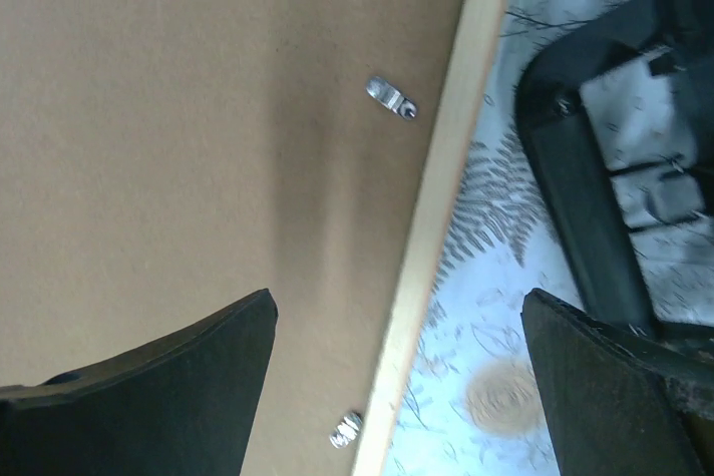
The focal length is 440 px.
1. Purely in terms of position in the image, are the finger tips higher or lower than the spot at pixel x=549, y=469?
higher
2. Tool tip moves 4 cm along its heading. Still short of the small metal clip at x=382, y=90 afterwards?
yes
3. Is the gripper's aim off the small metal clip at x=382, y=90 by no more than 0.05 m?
yes
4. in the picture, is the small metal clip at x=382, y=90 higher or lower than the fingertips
higher
